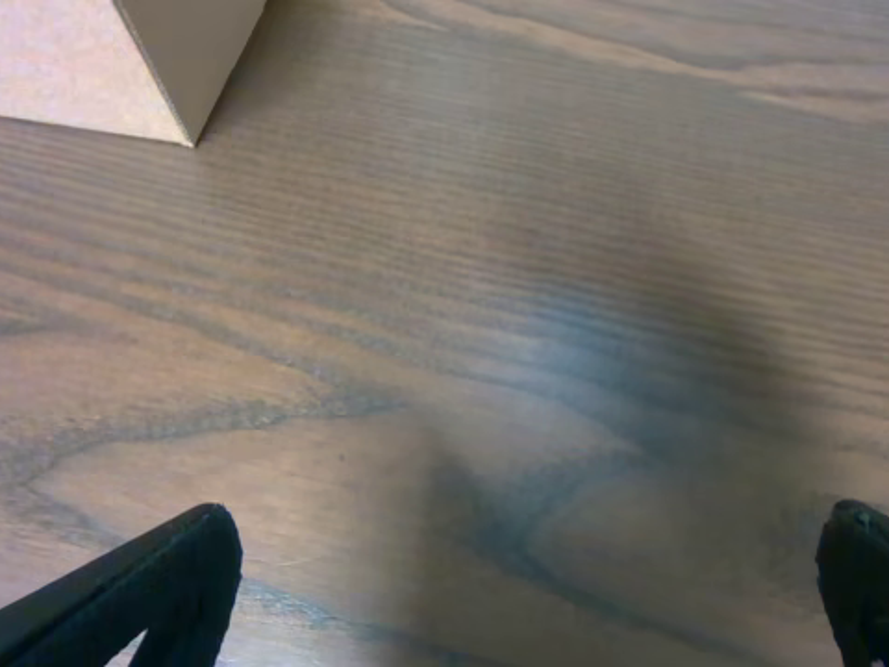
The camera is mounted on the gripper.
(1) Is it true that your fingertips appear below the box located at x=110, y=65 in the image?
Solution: Yep.
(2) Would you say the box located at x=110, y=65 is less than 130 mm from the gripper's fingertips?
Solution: Nope.
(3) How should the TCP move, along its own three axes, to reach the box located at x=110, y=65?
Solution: Left: 142 mm, up: 69 mm, forward: 151 mm.
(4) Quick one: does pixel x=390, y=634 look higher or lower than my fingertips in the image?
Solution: Lower.
